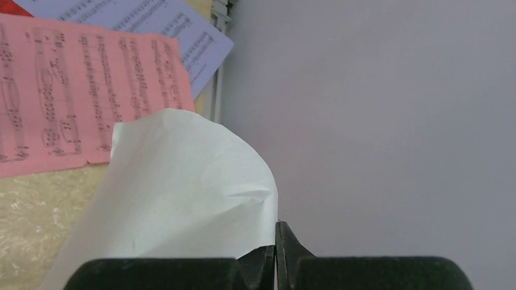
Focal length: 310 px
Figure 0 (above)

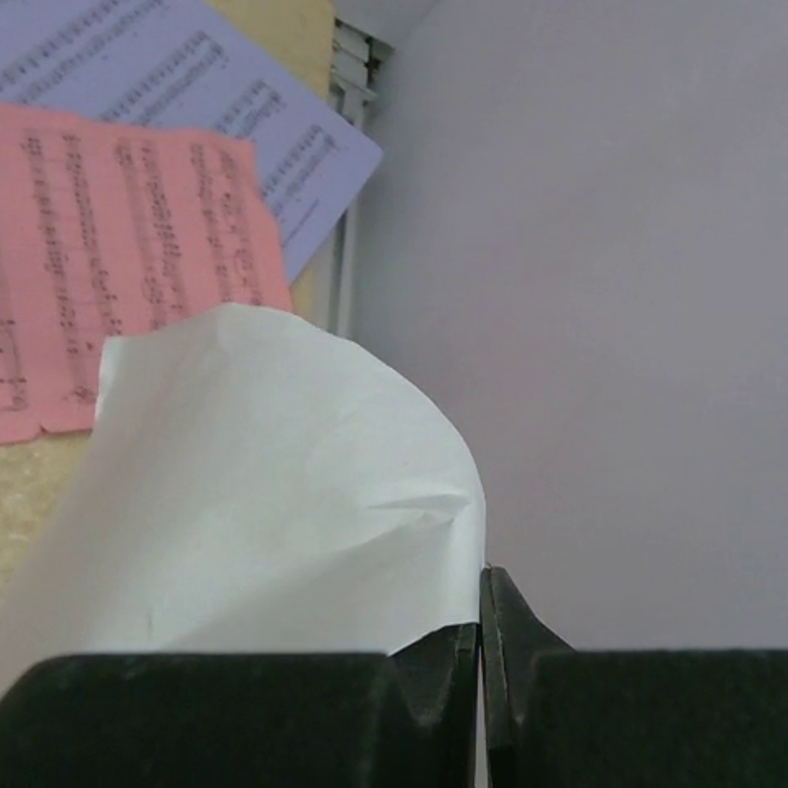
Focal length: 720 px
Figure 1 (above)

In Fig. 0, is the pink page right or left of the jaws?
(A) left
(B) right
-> (A) left
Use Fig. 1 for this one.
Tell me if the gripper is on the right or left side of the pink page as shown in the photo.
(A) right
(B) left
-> (A) right
